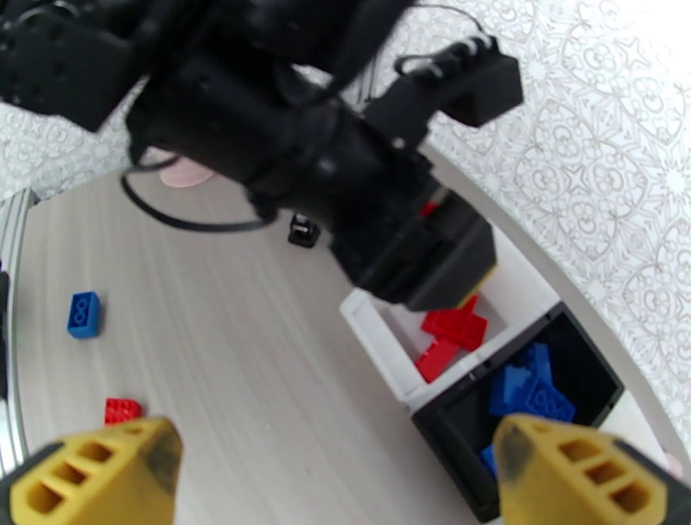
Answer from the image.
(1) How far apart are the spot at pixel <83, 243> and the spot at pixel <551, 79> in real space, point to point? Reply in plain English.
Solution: About 669 mm apart.
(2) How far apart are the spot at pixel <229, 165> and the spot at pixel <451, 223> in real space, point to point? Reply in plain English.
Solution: About 103 mm apart.
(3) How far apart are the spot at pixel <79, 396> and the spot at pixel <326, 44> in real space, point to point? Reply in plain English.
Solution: About 369 mm apart.
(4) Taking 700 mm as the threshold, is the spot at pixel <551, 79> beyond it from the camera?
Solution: no
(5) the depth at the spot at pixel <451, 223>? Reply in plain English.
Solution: I'd estimate 165 mm.
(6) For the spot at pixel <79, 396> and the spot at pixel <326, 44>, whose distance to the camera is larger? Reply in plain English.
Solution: The spot at pixel <79, 396>, it's more distant.
